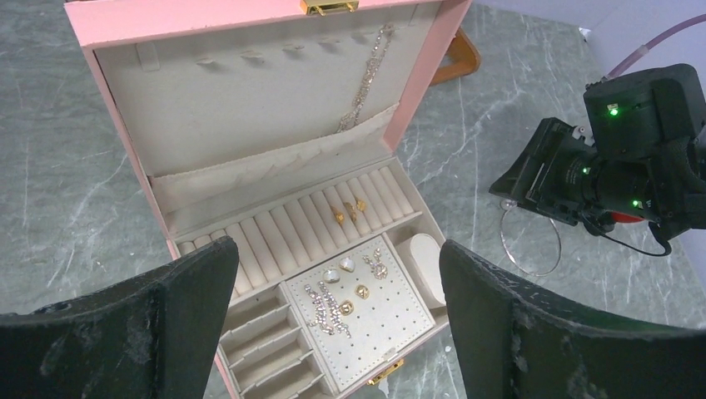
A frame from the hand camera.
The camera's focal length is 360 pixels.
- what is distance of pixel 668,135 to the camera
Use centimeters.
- 27.4 centimeters
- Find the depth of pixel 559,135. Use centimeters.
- 38.5 centimeters
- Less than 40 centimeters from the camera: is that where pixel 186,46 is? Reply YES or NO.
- YES
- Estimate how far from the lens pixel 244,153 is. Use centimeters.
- 27.2 centimeters
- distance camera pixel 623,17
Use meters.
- 0.743 meters
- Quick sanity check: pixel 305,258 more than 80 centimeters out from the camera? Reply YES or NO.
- NO
